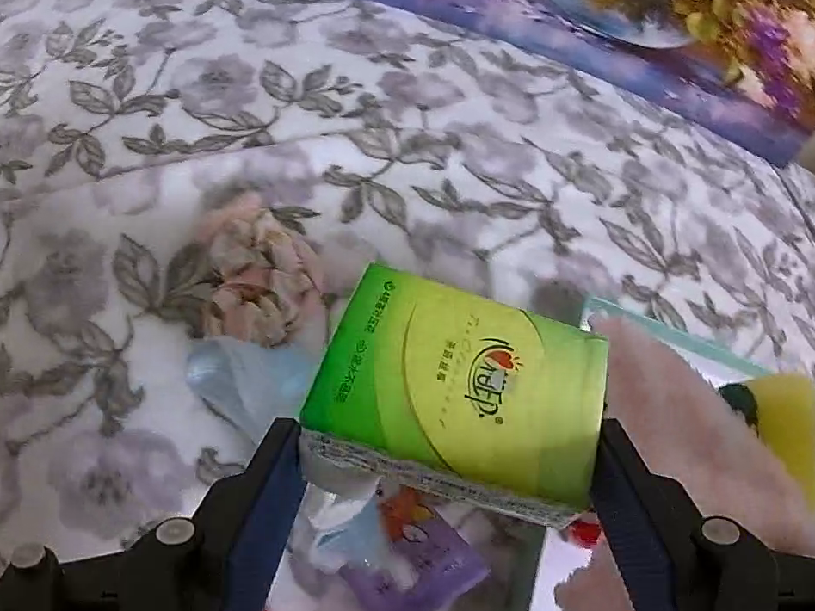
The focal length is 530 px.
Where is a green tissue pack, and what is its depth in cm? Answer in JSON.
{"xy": [446, 391], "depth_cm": 10.8}
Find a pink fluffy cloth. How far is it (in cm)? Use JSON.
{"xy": [685, 433], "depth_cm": 15.2}
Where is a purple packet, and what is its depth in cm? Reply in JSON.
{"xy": [446, 565], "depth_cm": 22.8}
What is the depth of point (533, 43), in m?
0.462
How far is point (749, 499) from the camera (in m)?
0.130
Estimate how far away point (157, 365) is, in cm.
24.7
